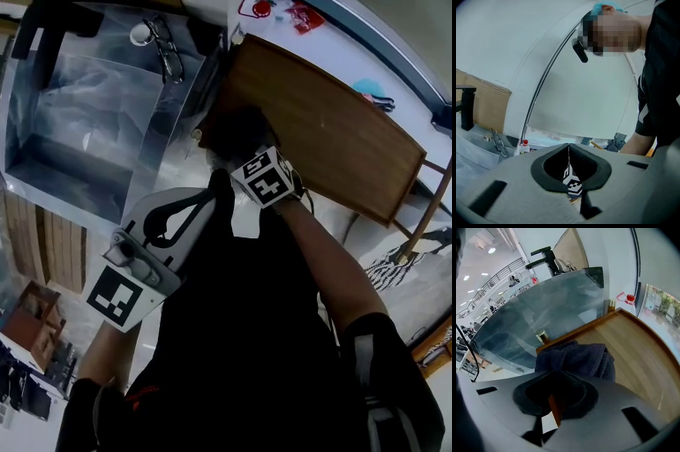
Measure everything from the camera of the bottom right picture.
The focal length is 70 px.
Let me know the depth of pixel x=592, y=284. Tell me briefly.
The camera sees pixel x=592, y=284 at a depth of 14.2 centimeters.
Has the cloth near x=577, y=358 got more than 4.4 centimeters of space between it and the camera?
Yes
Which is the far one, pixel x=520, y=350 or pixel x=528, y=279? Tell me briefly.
Given pixel x=520, y=350 and pixel x=528, y=279, the farther one from the lens is pixel x=528, y=279.
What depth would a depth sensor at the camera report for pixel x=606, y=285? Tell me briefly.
The estimated depth of pixel x=606, y=285 from the camera is 17.0 centimeters.
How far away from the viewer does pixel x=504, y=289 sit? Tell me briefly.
The camera sees pixel x=504, y=289 at a depth of 107.2 centimeters.
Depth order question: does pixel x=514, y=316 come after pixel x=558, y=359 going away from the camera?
Yes
